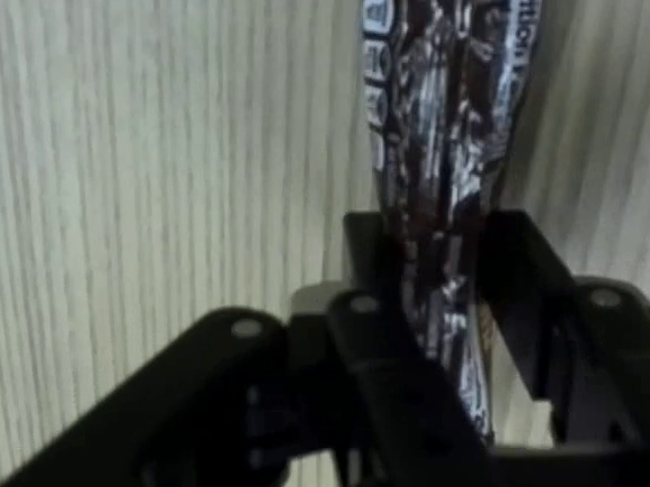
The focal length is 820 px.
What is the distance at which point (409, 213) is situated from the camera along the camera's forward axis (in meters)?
0.15

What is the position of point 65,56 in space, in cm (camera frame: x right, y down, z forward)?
(-5.8, -4.2, 17.8)

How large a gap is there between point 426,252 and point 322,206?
0.127 feet

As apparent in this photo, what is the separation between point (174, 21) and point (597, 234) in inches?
4.07

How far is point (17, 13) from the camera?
0.17 metres

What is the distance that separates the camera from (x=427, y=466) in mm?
85

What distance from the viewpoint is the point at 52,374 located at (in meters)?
0.22

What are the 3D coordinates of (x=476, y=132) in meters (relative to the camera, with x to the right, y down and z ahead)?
(0.027, -0.020, 0.146)

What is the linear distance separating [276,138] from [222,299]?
1.78 inches

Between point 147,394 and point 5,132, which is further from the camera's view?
point 5,132

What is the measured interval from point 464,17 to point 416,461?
81 mm

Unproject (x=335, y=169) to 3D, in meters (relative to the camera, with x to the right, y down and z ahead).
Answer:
(0.002, -0.017, 0.183)

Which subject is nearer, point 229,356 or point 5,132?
point 229,356

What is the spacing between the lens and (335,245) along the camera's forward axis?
0.628 ft

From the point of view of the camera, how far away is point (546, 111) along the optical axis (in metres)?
0.17

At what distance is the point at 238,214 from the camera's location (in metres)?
0.19

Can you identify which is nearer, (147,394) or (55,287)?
(147,394)

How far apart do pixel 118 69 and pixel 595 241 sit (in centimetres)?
11.2

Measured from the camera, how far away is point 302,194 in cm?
18.7

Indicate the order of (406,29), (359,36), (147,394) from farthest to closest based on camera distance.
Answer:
(359,36) → (406,29) → (147,394)

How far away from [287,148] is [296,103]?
0.035 ft

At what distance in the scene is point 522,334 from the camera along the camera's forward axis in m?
0.15

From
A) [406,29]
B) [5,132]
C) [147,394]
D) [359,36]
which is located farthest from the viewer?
[5,132]
